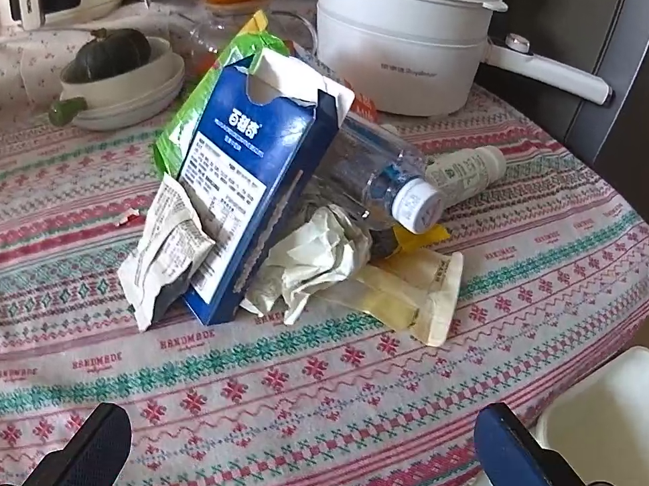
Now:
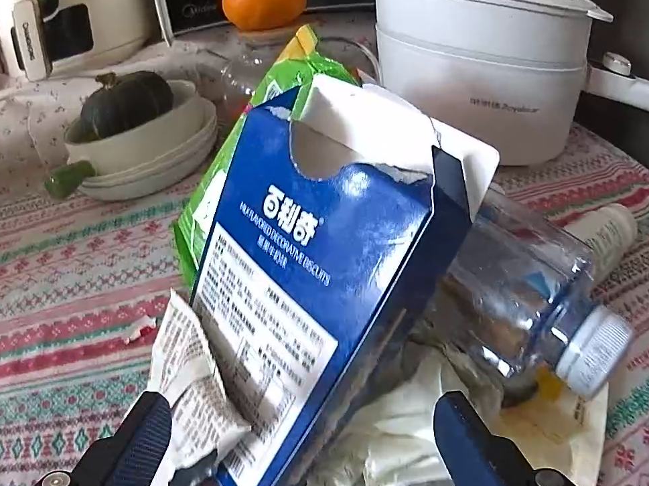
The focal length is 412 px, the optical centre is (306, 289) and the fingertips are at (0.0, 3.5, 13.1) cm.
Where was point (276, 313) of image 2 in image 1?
[233, 176]
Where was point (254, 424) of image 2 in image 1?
[216, 242]
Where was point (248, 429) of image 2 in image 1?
[213, 244]
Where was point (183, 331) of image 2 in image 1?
[171, 199]
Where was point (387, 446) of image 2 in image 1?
[296, 266]
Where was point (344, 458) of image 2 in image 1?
[269, 283]
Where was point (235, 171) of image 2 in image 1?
[213, 100]
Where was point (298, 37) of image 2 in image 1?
[255, 17]
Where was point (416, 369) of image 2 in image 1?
[312, 215]
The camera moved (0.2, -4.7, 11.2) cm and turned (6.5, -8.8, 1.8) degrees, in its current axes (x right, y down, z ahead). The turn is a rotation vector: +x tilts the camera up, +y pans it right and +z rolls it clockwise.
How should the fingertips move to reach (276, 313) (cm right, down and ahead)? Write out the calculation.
Match in image 1: (233, 176)
Lens distortion: too large to triangulate
Estimated depth: about 13.6 cm
Right of the camera = (x - centre x) * depth / focal length = (276 - 306) * 13.6 / 412 = -1.0 cm
Down from the camera = (y - centre y) * depth / focal length = (313 - 289) * 13.6 / 412 = 0.8 cm
Offset = (right, down, depth) - fingertips = (-1.0, 0.8, 13.6) - (0.0, 3.5, 13.1) = (-1.0, -2.7, 0.5) cm
Between the fingers? no
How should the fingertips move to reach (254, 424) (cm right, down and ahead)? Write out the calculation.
Match in image 1: (216, 242)
Lens distortion: small
With the camera's turn undone = (216, 242) rotated by (-6.5, 8.8, -1.8) degrees = (280, 291)
Parallax in y = 291 - 424 = -133 px
Pixels from centre = 291 - 289 = 2 px
Depth = (focal length * move down - pixels from centre * move ahead) / parallax = (412 * (-4.7) - 2 * 11.2) / (-133) = (-1936.4 - 22.4) / (-133) = -1958.8 / (-133) = 14.7 cm
Right of the camera: about -1.9 cm
Down from the camera: about 5.1 cm
Offset = (right, down, depth) - fingertips = (-1.9, 5.1, 14.7) - (0.0, 3.5, 13.1) = (-1.9, 1.6, 1.6) cm
Between the fingers? no
